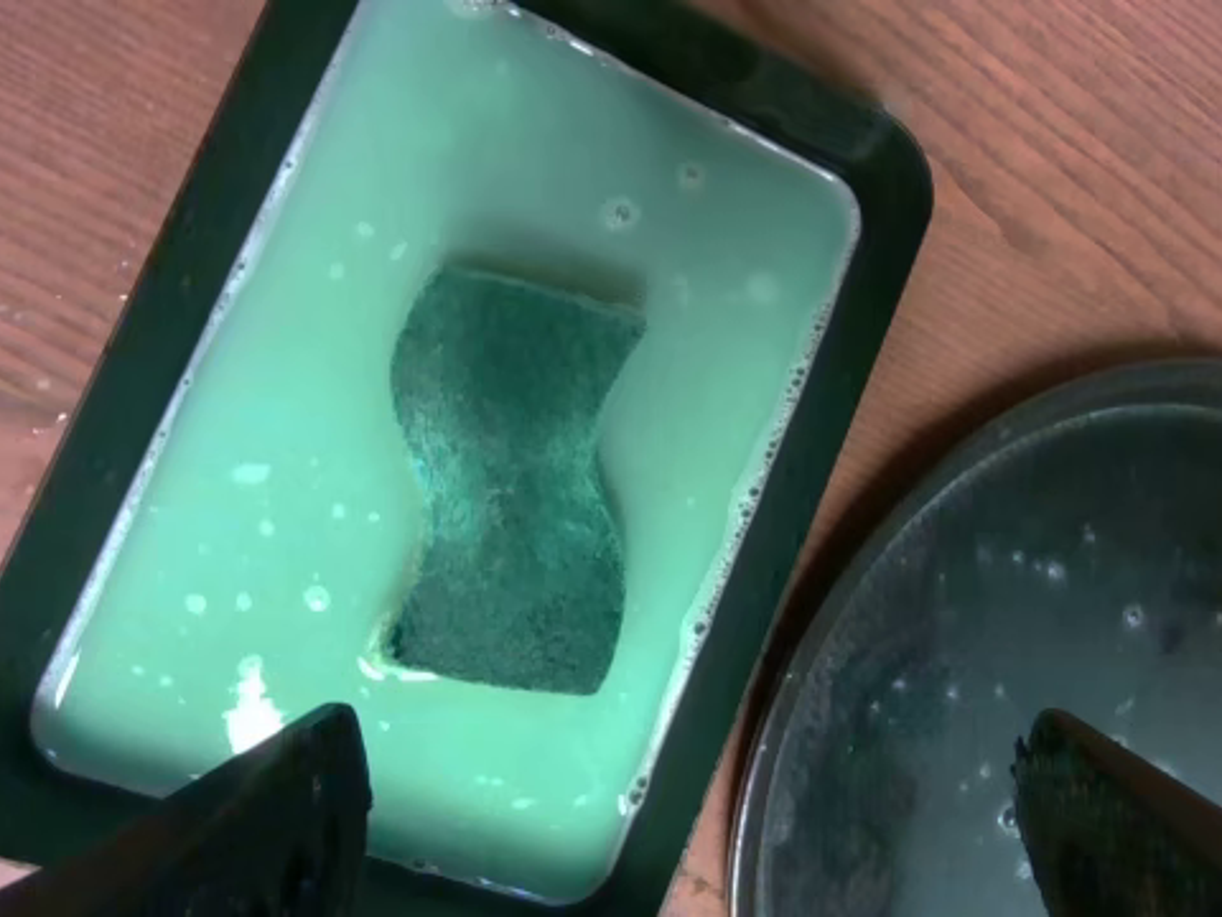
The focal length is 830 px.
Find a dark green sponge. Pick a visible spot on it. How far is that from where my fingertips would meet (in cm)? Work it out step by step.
Where the fingertips would meet: at (685, 752), depth ≈ 9.5 cm
Dark green sponge: at (515, 347), depth ≈ 22.9 cm
Forward = object depth - fingertip depth = 22.9 - 9.5 = 13.4 cm
Right of the fingertips ≈ -4.8 cm
Down from the fingertips ≈ -6.5 cm
Straight-line distance = √(forward² + right² + down²) = √(13.4² + (-4.8)² + (-6.5)²) = 15.6 cm
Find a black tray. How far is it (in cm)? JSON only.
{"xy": [29, 813], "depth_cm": 20.8}
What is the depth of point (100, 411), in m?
0.22
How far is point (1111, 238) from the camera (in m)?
0.32
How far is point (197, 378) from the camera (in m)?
0.23
